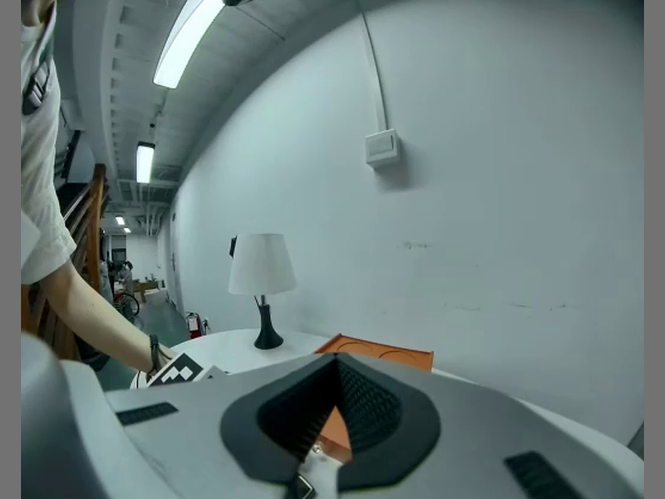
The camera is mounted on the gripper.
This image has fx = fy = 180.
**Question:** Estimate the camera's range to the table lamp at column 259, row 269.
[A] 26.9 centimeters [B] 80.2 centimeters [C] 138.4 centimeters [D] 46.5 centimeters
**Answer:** [D] 46.5 centimeters

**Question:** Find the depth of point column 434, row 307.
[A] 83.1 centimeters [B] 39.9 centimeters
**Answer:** [B] 39.9 centimeters

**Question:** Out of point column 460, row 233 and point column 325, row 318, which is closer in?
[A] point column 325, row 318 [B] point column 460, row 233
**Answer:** [B] point column 460, row 233

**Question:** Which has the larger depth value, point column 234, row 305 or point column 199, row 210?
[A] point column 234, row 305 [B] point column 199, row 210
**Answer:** [B] point column 199, row 210

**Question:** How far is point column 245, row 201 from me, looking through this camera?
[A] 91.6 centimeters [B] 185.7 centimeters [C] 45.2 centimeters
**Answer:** [A] 91.6 centimeters

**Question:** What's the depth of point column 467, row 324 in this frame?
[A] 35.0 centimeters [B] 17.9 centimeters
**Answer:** [A] 35.0 centimeters

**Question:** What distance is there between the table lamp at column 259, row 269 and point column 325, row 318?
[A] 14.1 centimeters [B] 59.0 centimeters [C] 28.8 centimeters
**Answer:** [C] 28.8 centimeters

